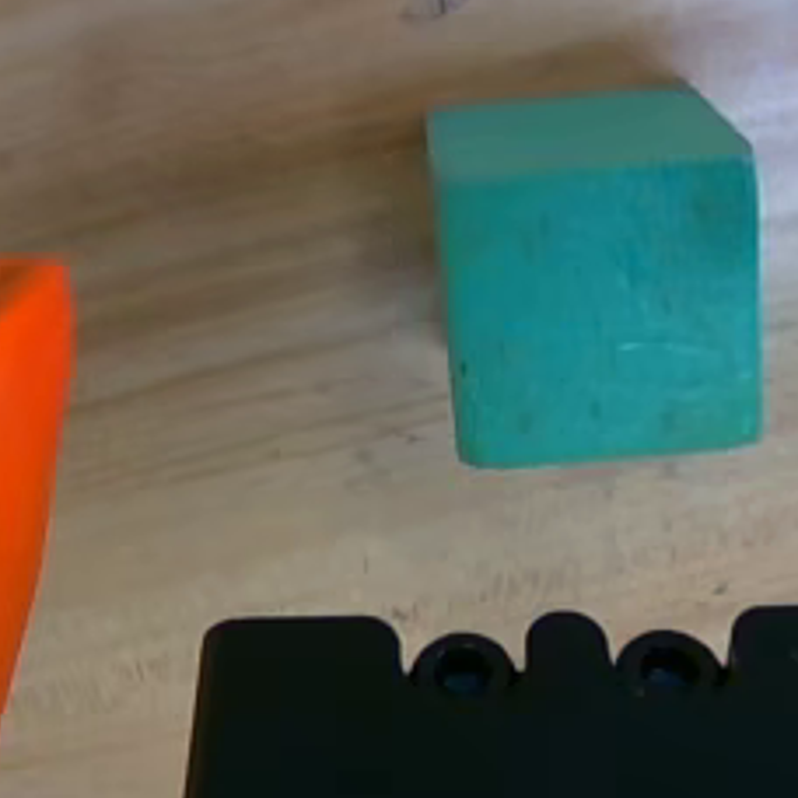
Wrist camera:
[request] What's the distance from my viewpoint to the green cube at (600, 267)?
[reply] 173 mm
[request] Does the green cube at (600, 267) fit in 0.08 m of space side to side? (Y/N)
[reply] Y
